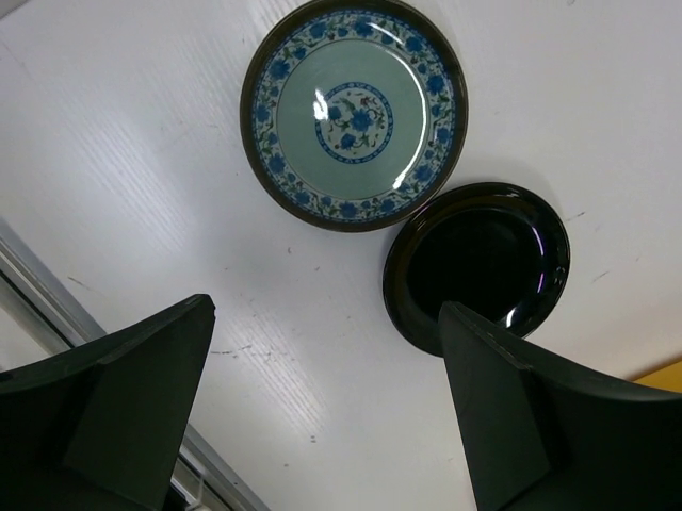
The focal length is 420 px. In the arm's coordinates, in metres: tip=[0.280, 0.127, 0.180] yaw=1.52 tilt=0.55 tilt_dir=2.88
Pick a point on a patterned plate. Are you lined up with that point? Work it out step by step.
Patterned plate: pixel (354, 95)
Where the gripper would land: (305, 208)
Error right in the picture ≈ 0.034 m
Error up in the picture ≈ 0.075 m
Picture right, in the arm's axes = (cos(yaw), sin(yaw)) = (cos(1.52), sin(1.52)) = (0.051, 0.999)
Picture up, in the arm's axes = (-sin(yaw), cos(yaw)) = (-0.999, 0.051)
Move = error right · picture right + error up · picture up = 0.034 · (0.051, 0.999) + 0.075 · (-0.999, 0.051) = (-0.073, 0.038) m
New position = tip + move = (0.280, 0.127) + (-0.073, 0.038) = (0.207, 0.165) m
Distance to move = √((-0.073)² + 0.038²) = 0.082 m
Lined up (within 0.02 m)? 0.082 ≥ 0.02, so no
